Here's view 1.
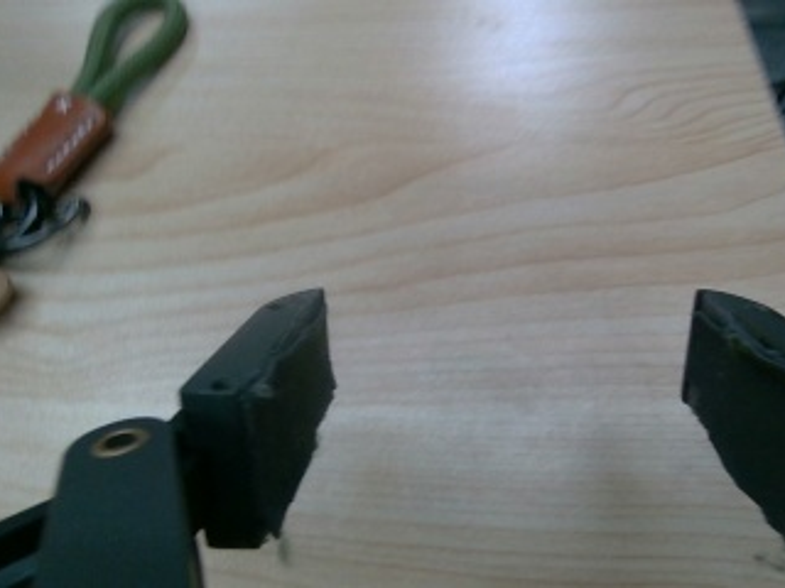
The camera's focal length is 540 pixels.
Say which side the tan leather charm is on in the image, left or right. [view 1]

left

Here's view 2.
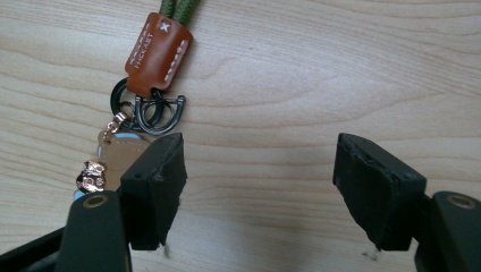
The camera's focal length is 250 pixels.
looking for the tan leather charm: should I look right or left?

left

